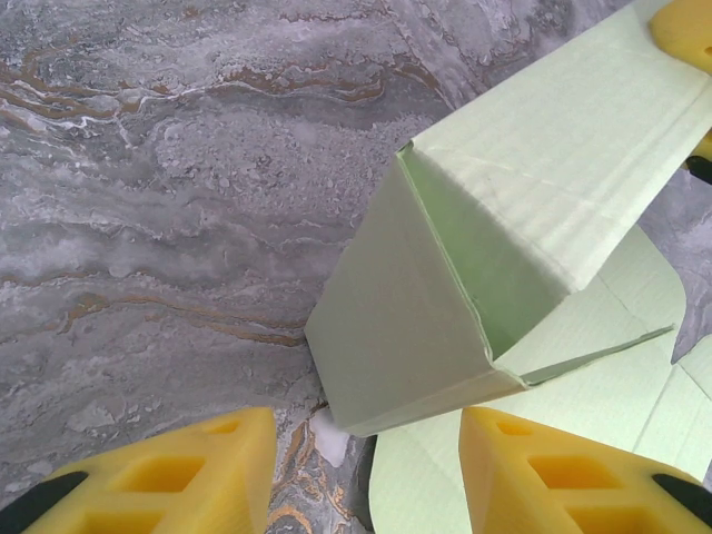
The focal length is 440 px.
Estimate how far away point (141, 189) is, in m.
0.16
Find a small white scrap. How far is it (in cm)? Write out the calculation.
Pixel: (330, 437)
Edge pixels: (312, 417), (344, 457)
Size in pixels = √((344 − 312)² + (457 − 417)²) = 51 px
Physical size ≈ 1.8 cm
Distance from the camera = focal length × physical size / size in pixels = 440 × 1.8 / 51 = 15.5 cm
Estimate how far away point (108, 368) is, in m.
0.13
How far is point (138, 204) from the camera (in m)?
0.15
